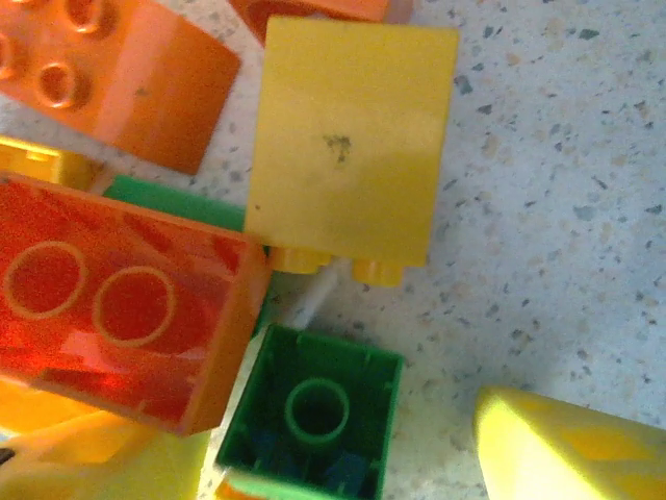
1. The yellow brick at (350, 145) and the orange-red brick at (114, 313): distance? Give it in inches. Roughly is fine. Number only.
2
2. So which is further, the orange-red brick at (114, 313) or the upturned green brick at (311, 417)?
upturned green brick
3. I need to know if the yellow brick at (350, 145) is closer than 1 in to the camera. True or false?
False
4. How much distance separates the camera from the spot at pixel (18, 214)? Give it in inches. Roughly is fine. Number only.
3
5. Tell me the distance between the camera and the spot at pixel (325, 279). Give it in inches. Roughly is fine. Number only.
4
